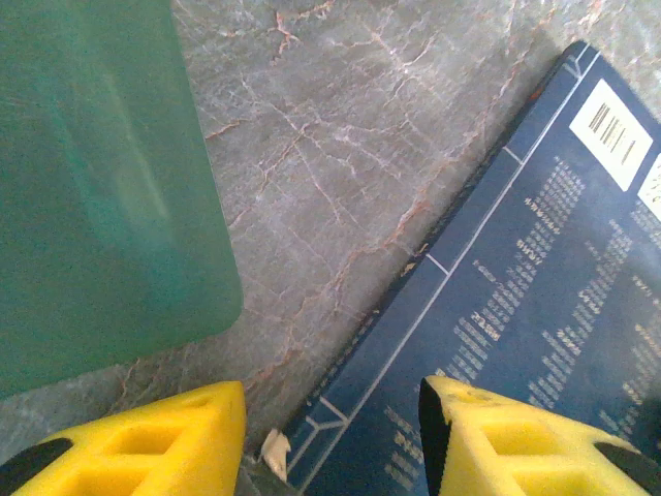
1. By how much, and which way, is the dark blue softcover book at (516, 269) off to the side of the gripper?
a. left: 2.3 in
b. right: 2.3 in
b.
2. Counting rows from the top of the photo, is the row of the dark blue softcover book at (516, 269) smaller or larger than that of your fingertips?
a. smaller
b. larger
a.
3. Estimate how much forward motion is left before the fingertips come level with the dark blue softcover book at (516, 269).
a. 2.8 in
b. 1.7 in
b.
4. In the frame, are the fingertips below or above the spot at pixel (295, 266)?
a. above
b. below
b.
